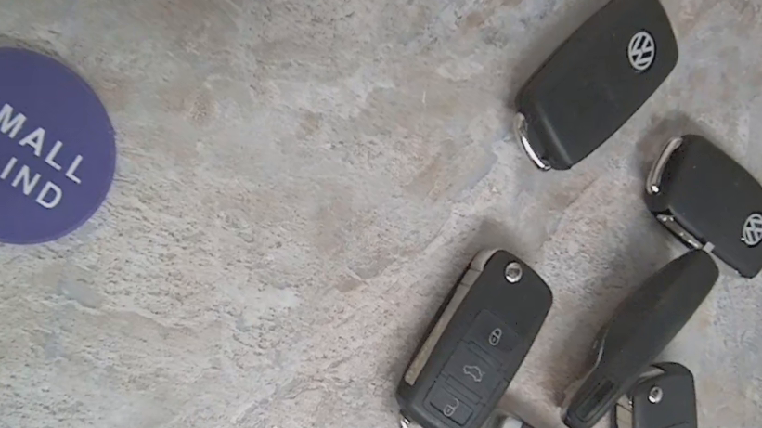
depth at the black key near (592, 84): 21.0 centimeters
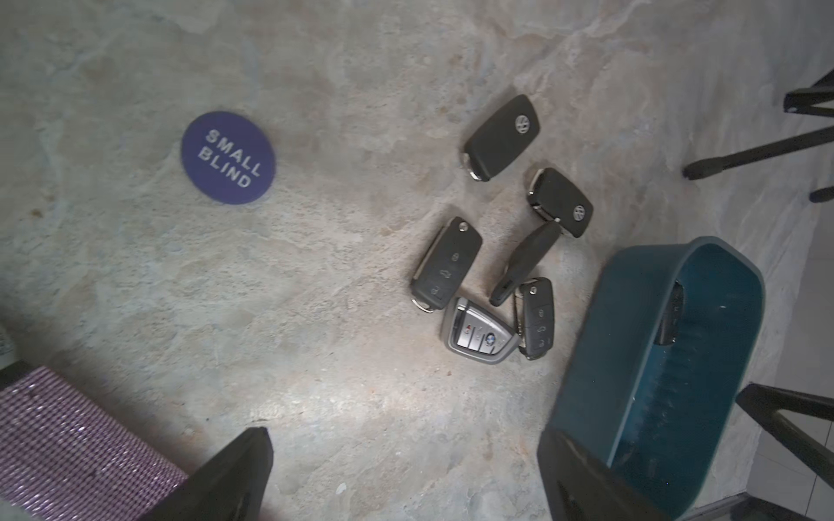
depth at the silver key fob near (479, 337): 23.1 centimeters
